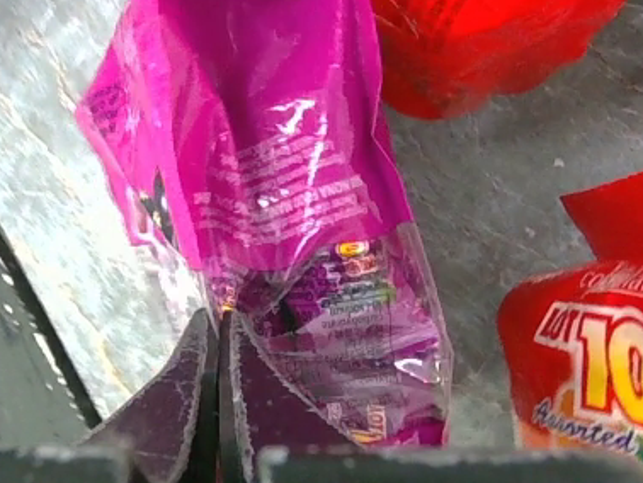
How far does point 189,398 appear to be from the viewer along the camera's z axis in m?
0.092

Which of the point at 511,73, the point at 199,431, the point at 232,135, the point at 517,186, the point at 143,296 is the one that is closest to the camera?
the point at 199,431

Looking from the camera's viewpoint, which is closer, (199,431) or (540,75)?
(199,431)

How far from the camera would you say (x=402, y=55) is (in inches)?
7.06

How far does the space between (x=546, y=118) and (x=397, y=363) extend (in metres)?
0.128

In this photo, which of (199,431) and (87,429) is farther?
(87,429)

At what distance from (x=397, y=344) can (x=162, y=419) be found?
3.22 inches

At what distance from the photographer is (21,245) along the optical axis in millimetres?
298

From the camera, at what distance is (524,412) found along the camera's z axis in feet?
0.717

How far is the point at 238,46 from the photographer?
14.1 centimetres

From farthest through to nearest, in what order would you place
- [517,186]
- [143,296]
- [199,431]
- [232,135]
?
[143,296], [517,186], [232,135], [199,431]

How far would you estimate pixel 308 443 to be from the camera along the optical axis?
0.080 m

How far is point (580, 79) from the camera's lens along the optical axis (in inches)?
9.53

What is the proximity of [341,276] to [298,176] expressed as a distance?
0.080ft

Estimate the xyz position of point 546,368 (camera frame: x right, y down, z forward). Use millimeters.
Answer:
(64, 36, 201)

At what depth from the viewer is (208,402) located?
0.094 meters

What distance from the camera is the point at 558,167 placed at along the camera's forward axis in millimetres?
246

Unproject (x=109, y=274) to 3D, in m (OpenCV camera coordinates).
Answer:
(-0.095, 0.015, 0.288)

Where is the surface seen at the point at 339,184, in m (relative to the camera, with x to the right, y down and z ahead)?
(0.003, -0.012, 0.144)

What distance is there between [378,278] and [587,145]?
0.127 meters

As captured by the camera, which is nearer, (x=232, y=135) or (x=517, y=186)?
(x=232, y=135)

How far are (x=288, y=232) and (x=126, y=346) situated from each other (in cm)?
17.2

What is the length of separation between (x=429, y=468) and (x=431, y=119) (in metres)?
0.222
